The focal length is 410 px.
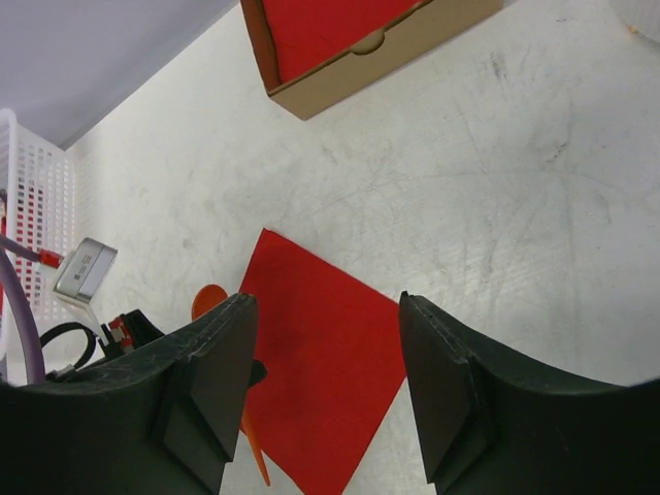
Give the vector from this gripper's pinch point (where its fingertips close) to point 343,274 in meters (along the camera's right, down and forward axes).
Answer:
(0.018, 0.008, 0.234)

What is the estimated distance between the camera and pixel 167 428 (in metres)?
0.070

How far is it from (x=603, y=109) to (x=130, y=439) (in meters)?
0.350

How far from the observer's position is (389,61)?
1.183ft

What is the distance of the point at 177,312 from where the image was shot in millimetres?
493

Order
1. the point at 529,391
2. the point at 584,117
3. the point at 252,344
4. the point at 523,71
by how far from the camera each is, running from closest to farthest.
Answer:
the point at 529,391 → the point at 252,344 → the point at 584,117 → the point at 523,71

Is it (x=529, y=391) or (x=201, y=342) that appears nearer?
(x=529, y=391)

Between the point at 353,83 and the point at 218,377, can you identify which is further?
the point at 353,83

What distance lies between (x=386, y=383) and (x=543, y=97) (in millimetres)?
264

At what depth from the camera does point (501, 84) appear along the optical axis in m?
0.328

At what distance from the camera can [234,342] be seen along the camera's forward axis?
11.8 centimetres

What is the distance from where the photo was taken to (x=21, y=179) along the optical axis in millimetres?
547

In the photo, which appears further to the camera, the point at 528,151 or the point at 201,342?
the point at 528,151

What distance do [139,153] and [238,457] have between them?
41.6 centimetres

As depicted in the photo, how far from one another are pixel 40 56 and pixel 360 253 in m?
0.500

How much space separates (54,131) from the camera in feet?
2.185

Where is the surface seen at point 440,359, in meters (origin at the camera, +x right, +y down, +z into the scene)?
(0.027, 0.027, 0.096)

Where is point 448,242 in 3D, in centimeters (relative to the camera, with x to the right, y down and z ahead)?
(10.0, -0.3, 33.8)

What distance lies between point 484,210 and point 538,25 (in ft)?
0.501

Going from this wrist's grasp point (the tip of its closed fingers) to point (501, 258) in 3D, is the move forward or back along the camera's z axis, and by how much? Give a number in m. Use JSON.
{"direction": "forward", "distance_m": 0.166}

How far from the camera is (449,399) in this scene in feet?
0.296

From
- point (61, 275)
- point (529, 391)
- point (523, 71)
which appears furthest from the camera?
point (523, 71)

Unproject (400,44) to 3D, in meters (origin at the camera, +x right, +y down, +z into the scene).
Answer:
(0.062, -0.170, 0.342)

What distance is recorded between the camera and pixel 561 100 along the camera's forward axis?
12.01 inches

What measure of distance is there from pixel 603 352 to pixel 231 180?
388 mm

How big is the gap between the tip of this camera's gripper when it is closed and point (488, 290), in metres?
0.213

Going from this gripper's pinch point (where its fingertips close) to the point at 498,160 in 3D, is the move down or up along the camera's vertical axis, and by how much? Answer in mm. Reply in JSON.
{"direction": "up", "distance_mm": 87}
